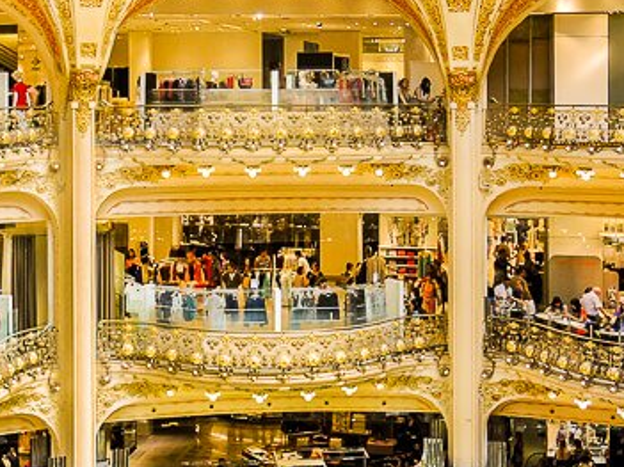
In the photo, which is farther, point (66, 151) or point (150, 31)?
point (150, 31)

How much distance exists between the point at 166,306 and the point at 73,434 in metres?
3.40

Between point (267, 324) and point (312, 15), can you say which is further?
point (312, 15)

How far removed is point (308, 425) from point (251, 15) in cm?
1091

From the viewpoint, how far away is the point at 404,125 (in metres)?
31.5

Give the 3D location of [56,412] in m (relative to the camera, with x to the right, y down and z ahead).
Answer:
(-5.53, 3.88, 30.02)

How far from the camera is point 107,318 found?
3122 cm

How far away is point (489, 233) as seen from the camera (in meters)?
35.2

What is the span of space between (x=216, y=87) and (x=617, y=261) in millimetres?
11970

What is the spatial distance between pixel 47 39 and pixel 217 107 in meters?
3.97

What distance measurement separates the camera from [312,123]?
101 feet

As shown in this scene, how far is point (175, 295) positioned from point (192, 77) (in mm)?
4954

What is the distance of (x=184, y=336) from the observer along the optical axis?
3033 cm

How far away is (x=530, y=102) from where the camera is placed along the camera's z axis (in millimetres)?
35165

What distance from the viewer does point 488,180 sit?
31.5m

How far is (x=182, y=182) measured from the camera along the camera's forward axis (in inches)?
1237

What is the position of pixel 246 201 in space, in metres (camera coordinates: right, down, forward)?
(-1.53, -0.74, 32.33)

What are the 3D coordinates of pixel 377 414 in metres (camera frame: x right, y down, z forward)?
(1.74, 4.83, 37.41)

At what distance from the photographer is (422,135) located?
1240 inches

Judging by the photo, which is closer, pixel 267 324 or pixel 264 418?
pixel 267 324

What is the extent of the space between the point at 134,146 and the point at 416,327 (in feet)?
24.7
